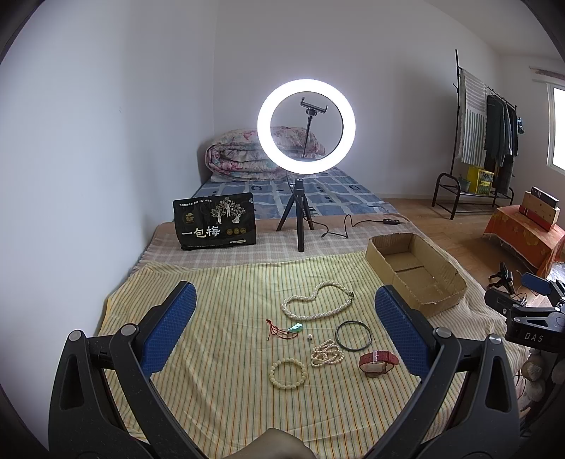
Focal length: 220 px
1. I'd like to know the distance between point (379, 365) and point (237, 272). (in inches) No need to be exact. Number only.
15
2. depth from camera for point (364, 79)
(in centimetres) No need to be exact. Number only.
149
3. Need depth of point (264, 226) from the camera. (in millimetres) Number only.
741
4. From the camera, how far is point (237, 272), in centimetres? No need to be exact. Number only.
51
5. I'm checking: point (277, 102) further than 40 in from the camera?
No
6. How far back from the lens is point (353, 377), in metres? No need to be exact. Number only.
0.27
